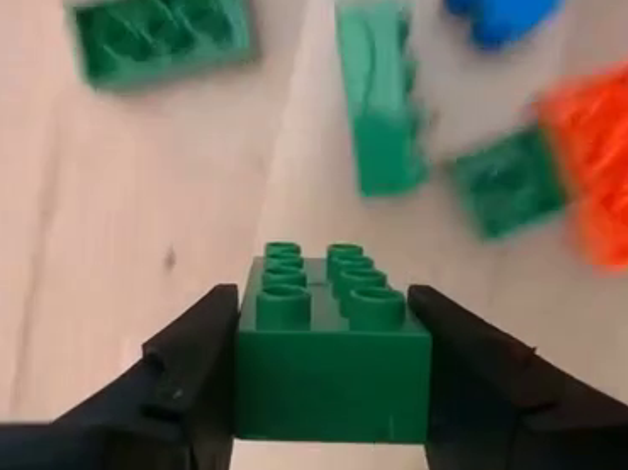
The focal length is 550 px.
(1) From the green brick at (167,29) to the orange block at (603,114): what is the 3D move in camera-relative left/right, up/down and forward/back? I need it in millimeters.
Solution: 145 right, then 35 down, then 23 back
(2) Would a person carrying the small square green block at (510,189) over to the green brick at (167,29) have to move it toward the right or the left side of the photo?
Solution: left
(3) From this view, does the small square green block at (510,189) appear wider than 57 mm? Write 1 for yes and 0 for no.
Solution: 0
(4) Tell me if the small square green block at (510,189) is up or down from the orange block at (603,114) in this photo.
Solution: down
